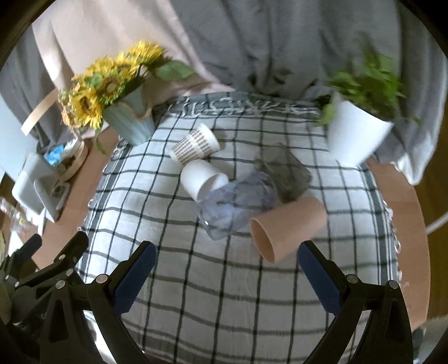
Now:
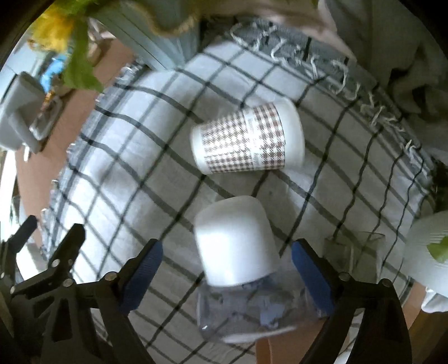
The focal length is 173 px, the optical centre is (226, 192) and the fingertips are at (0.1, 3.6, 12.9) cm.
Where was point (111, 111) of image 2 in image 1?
[116, 172]
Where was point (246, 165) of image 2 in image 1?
[195, 155]
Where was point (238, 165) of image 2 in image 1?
[192, 155]
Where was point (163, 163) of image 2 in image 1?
[158, 179]
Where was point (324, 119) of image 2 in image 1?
[229, 128]
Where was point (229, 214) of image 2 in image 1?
[193, 164]
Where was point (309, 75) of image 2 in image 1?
[214, 114]
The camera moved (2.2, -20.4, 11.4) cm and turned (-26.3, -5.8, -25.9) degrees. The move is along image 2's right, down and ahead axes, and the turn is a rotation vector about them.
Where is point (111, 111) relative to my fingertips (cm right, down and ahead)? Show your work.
Match in image 1: (116, 172)
Lens distortion: large, but it has little effect on this depth
Corrected for the turn = (116, 172) rotated by (26.3, 5.8, 25.9) degrees = (158, 31)
Parallax in y = 31 - 111 = -80 px
Pixels from centre = 31 - 192 = -161 px
Depth = (focal length * move down - pixels from centre * move ahead) / parallax = (173 * (-20.4) - (-161) * 11.4) / (-80) = (-3529.2 - (-1835.4)) / (-80) = -1693.8 / (-80) = 21.2 cm
Right of the camera ~ -18.6 cm
Down from the camera ~ -13.1 cm
From the fingertips = (right, down, depth) - fingertips = (-18.6, -13.1, 21.2) - (0.1, 3.6, 12.9) = (-18.7, -16.7, 8.3) cm
Is that point where the fingertips would close? no
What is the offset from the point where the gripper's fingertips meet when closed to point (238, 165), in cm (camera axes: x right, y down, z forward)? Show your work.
Match in image 1: (192, 155)
Lens distortion: small
Corrected for the turn = (192, 155) rotated by (26.3, 5.8, 25.9) degrees = (248, 48)
Parallax in y = 48 - 165 = -117 px
Pixels from centre = 48 - 192 = -144 px
Depth = (focal length * move down - pixels from centre * move ahead) / parallax = (173 * (-20.4) - (-144) * 11.4) / (-117) = (-3529.2 - (-1641.6)) / (-117) = -1887.6 / (-117) = 16.1 cm
Right of the camera = (x - centre x) * depth / focal length = (238 - 226) * 16.1 / 173 = 1.1 cm
Down from the camera = (y - centre y) * depth / focal length = (165 - 192) * 16.1 / 173 = -2.5 cm
From the fingertips = (right, down, depth) - fingertips = (1.1, -2.5, 16.1) - (0.1, 3.6, 12.9) = (1.0, -6.1, 3.2) cm
Is that point where the fingertips would close? no
